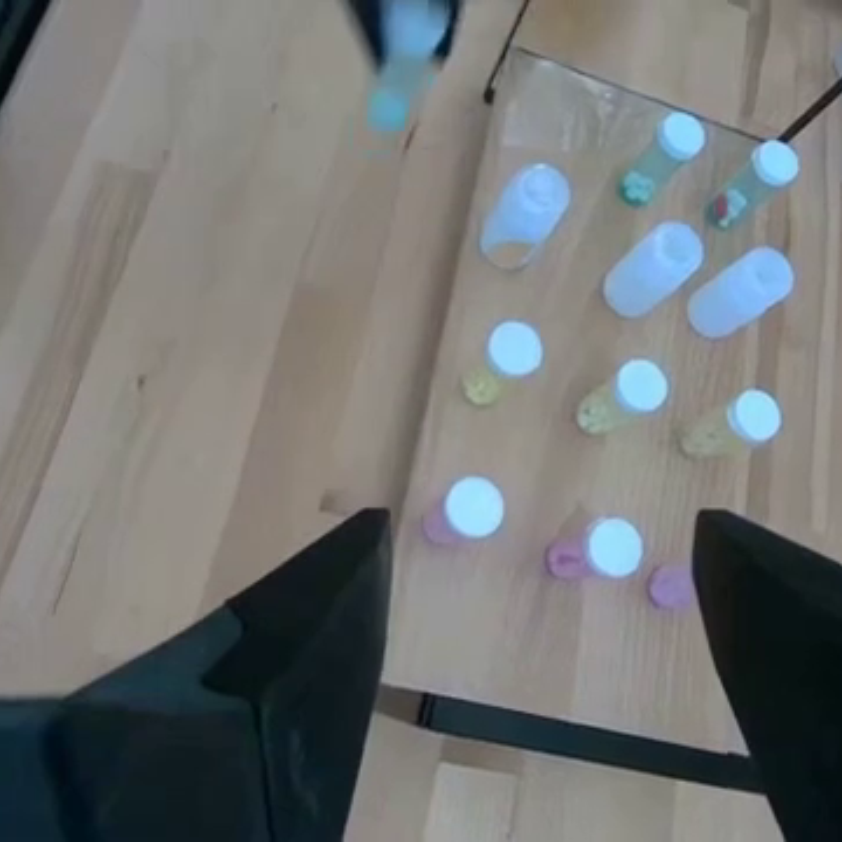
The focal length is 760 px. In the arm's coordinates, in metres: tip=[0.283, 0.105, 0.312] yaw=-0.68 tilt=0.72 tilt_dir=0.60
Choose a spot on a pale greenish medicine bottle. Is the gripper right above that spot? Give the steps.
Pale greenish medicine bottle: at (677, 143)
Spot straight below the gripper: (341, 638)
Offset right in the picture ≈ 0.165 m
Offset up in the picture ≈ 0.265 m
Picture right, in the arm's axes = (cos(yaw), sin(yaw)) = (cos(-0.68), sin(-0.68)) = (0.778, -0.629)
Picture up, in the arm's axes = (-sin(yaw), cos(yaw)) = (0.629, 0.778)
Move = offset right × picture right + offset up × picture up = 0.165 × (0.778, -0.629) + 0.265 × (0.629, 0.778) = (0.295, 0.102) m
New position = tip + move = (0.283, 0.105) + (0.295, 0.102) = (0.578, 0.207) m
Distance to move = √(0.295² + 0.102²) = 0.312 m
Lined up (within 0.02 m)? 0.312 ≥ 0.02, so no
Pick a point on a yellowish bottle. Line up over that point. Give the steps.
Yellowish bottle: at (630, 396)
Spot straight below the gripper: (341, 638)
Offset right in the picture ≈ 0.126 m
Offset up in the picture ≈ 0.111 m
Picture right, in the arm's axes = (cos(yaw), sin(yaw)) = (cos(-0.68), sin(-0.68)) = (0.778, -0.629)
Picture up, in the arm's axes = (-sin(yaw), cos(yaw)) = (0.629, 0.778)
Move = offset right × picture right + offset up × picture up = 0.126 × (0.778, -0.629) + 0.111 × (0.629, 0.778) = (0.168, 0.007) m
New position = tip + move = (0.283, 0.105) + (0.168, 0.007) = (0.451, 0.112) m
Distance to move = √(0.168² + 0.007²) = 0.168 m
Lined up to begin with (within 0.02 m)? 0.168 ≥ 0.02, so no
